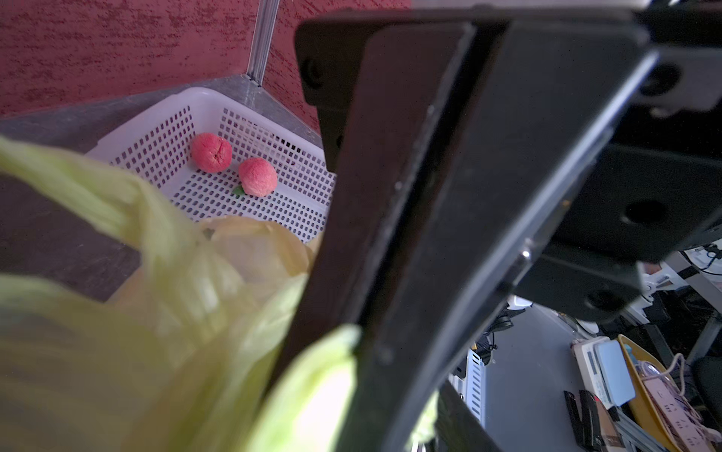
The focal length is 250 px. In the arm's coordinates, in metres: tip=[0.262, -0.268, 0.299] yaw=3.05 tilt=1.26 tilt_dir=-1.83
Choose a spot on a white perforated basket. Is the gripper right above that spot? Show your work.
White perforated basket: at (156, 144)
Going straight down, the gripper lands at: (241, 441)
Error right in the picture ~ -0.214 m
Error up in the picture ~ 0.296 m
Picture right, in the arm's axes = (cos(yaw), sin(yaw)) = (cos(3.05), sin(3.05)) = (-0.996, 0.091)
Picture up, in the arm's axes = (-sin(yaw), cos(yaw)) = (-0.091, -0.996)
Move = error right * picture right + error up * picture up = -0.214 * (-0.996, 0.091) + 0.296 * (-0.091, -0.996) = (0.186, -0.314) m
Goal = tip + move = (0.262, -0.268) + (0.186, -0.314) = (0.448, -0.582) m
Length of the move = sqrt(0.186**2 + (-0.314)**2) = 0.365 m
Lined up (within 0.02 m)? 0.365 >= 0.02, so no
